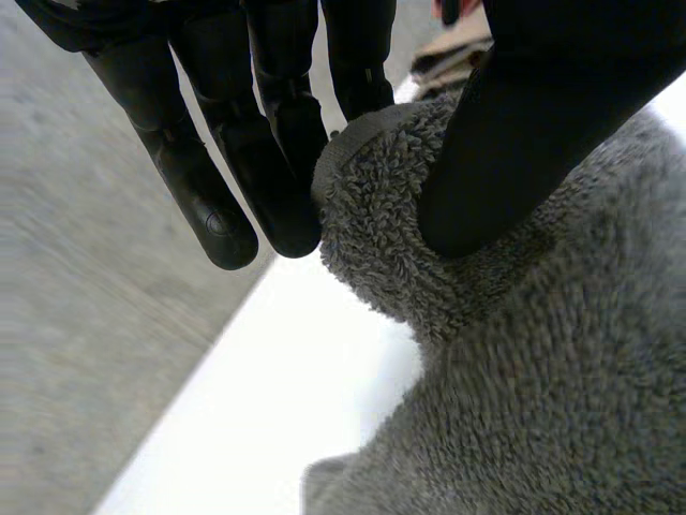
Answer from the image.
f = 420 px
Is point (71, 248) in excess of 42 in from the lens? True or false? False.
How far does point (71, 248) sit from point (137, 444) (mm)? Roughly 269 mm.
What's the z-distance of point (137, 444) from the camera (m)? Roughly 0.55 m.
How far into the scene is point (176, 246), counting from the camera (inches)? Roughly 23 in.
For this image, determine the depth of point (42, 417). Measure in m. Roughly 0.50 m.
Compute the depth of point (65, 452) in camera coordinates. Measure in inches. Roughly 20 in.
